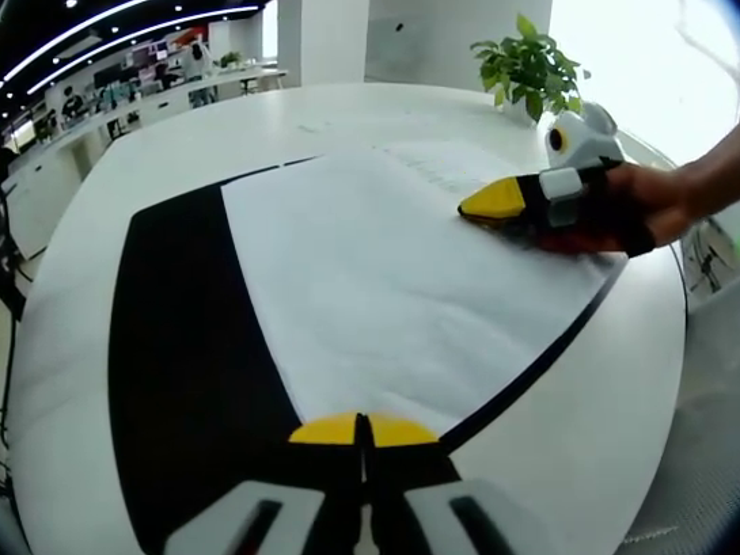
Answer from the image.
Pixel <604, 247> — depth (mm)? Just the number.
183

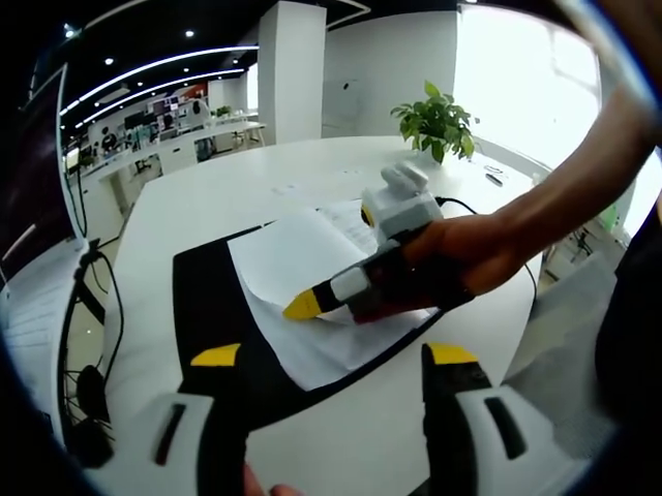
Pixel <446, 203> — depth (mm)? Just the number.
532

